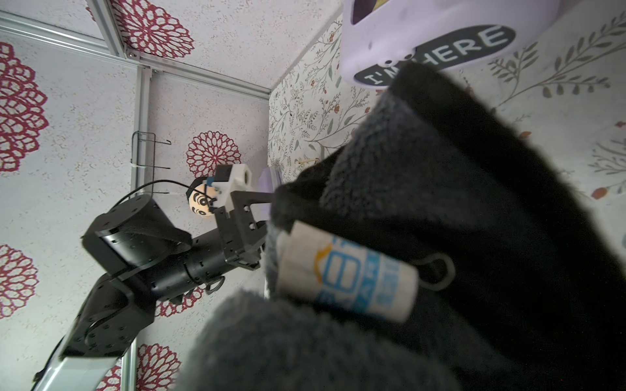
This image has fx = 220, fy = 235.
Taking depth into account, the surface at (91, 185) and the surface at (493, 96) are 847 mm apart.
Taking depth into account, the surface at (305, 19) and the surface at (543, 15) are 463 mm apart.
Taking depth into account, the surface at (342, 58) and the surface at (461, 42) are 119 mm apart.
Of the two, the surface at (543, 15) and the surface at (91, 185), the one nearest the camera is the surface at (543, 15).
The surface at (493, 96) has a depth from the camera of 211 mm.
